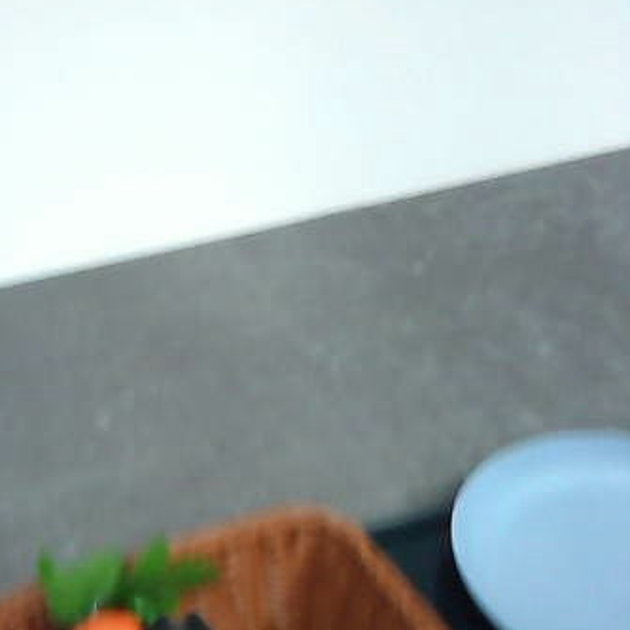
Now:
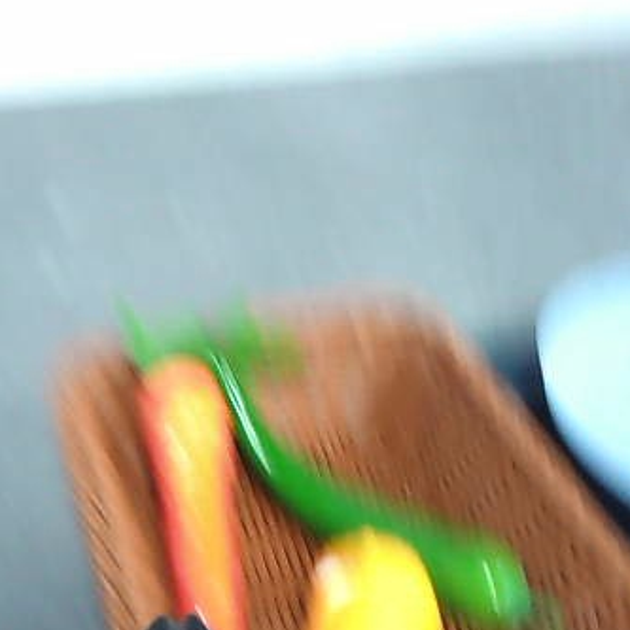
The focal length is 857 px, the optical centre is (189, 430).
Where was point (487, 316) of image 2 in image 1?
[405, 497]
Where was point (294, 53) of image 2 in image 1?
[200, 237]
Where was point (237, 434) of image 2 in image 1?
out of view
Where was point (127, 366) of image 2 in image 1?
[48, 626]
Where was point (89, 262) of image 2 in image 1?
[16, 482]
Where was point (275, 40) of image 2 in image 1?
[181, 227]
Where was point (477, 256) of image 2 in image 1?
[390, 432]
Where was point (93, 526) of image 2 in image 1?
out of view
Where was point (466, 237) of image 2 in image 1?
[377, 413]
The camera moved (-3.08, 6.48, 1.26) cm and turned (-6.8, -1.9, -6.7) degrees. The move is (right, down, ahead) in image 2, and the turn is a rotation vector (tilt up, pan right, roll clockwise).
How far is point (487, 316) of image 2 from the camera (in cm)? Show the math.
Same point in image 1: (405, 497)
Lens distortion: small
With the camera's turn undone = (405, 497) rotated by (6.8, 1.9, 6.7) degrees = (431, 422)
Parallax in y = 422 − 316 = 106 px
Pixels from centre = 422 − 430 = -8 px
Depth = (focal length × move down − pixels from centre × move ahead) ÷ parallax = (857 × 6.48 − (-8) × 1.26) ÷ 106 = (5553.36 − (-10.08)) ÷ 106 = 5563.44 ÷ 106 = 52.5 cm
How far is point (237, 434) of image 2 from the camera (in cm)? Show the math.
Same point in image 1: out of view, so can't triangulate
Estimated depth ≈ 38.9 cm
